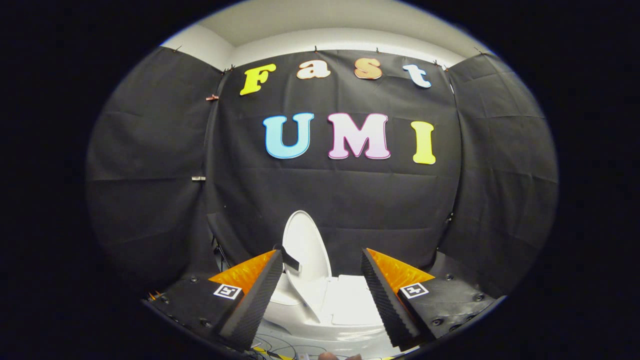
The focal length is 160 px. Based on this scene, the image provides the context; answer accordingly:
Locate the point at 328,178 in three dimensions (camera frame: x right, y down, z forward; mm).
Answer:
(21, -29, 937)

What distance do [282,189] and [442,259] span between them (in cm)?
140.1

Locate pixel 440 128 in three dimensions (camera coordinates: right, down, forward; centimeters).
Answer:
(75.8, -40.5, 79.1)

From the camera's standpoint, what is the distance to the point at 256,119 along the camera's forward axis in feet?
2.919

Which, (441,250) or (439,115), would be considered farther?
(441,250)

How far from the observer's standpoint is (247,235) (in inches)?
40.99

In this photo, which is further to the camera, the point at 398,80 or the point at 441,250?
the point at 441,250

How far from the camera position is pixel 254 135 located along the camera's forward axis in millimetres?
911

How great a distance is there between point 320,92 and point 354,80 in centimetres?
24.6

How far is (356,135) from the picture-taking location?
88.0cm

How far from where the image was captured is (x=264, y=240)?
3.424 feet

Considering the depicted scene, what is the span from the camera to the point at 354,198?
0.942m

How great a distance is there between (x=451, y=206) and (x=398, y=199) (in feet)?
1.493

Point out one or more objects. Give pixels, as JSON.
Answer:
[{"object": "white toilet", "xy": [344, 305]}]

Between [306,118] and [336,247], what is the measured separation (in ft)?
3.161

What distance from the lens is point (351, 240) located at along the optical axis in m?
0.992

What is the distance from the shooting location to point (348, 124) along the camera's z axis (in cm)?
87.4

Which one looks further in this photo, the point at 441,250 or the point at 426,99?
the point at 441,250
